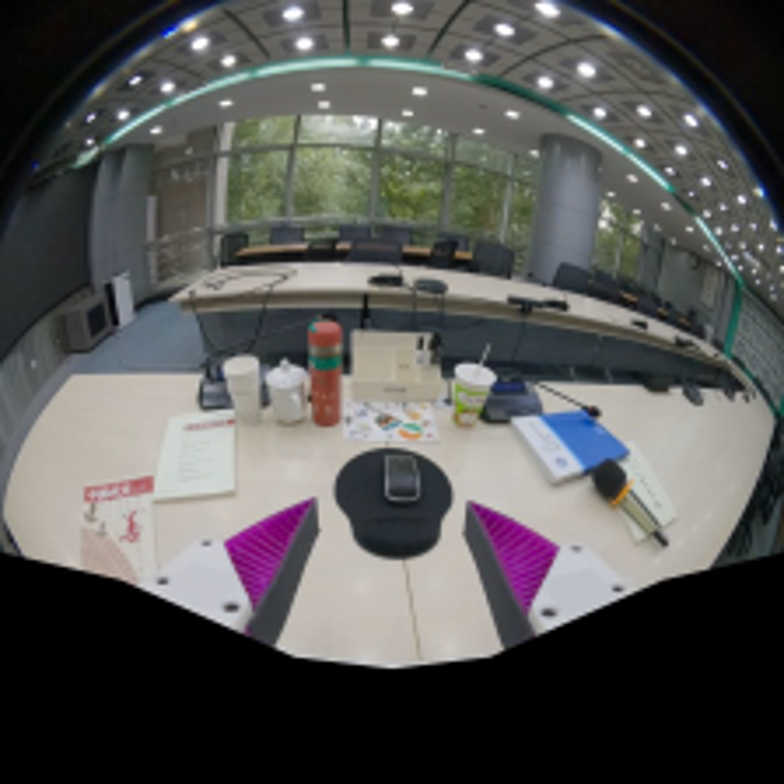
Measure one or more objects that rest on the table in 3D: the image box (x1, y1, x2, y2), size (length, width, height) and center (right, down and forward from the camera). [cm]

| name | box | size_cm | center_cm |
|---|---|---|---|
| black mouse pad | [336, 448, 452, 560] | [20.6, 19.9, 1.6] | [-0.3, 18.2, 50.7] |

